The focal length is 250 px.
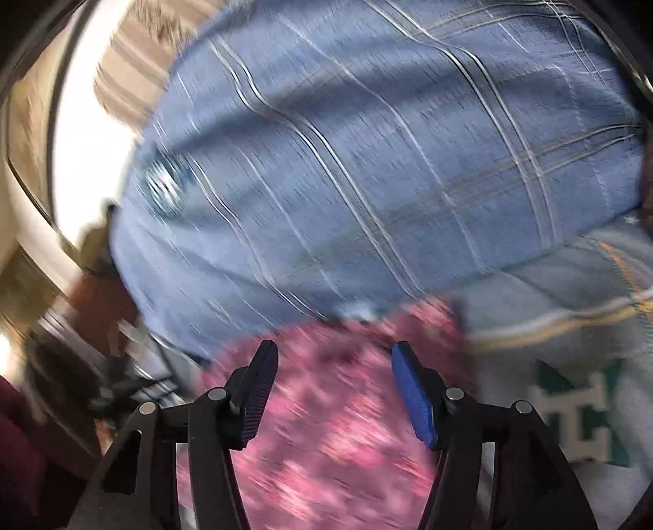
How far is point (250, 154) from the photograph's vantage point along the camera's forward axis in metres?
0.230

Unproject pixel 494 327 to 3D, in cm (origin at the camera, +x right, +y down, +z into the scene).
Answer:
(12.9, 3.8, 16.4)

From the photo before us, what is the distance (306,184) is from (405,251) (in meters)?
0.113

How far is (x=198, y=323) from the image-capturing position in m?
0.447

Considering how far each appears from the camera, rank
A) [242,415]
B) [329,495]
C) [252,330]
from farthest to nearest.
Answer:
1. [252,330]
2. [329,495]
3. [242,415]

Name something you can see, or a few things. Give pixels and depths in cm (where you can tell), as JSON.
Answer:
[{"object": "blue garment", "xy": [367, 162], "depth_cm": 19.5}, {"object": "pink cloth", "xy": [335, 427], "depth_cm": 18.2}, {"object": "grey garment", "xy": [550, 306]}]

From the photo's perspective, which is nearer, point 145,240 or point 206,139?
point 206,139

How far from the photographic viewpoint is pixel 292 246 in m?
0.271

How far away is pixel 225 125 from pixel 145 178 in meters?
0.230

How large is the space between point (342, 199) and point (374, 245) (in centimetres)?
5.3

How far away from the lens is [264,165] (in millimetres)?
232

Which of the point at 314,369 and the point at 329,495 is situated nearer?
the point at 329,495

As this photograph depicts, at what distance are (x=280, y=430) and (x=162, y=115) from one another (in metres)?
0.426

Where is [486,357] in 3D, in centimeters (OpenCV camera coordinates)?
(11.5, 5.8, 15.3)

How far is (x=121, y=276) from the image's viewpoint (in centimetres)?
55.3

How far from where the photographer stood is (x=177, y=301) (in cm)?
44.0

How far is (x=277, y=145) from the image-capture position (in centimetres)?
21.5

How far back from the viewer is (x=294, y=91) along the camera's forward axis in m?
0.169
